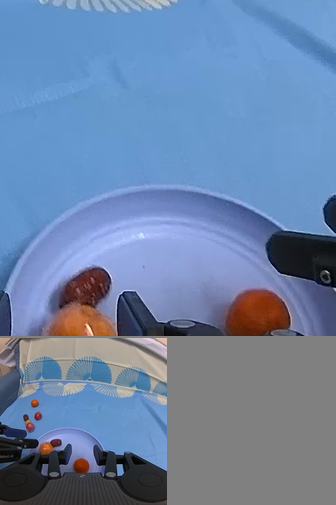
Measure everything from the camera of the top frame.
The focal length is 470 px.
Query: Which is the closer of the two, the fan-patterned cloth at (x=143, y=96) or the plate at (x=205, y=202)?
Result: the plate
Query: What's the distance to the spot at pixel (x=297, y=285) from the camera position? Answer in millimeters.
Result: 288 millimeters
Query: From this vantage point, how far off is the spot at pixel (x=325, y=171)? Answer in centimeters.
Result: 39.5 centimeters
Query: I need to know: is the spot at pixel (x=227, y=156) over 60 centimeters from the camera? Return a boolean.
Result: false
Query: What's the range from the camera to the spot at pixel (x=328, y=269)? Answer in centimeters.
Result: 17.0 centimeters
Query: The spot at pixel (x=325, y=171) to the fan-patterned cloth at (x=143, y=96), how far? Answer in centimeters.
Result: 17.3 centimeters
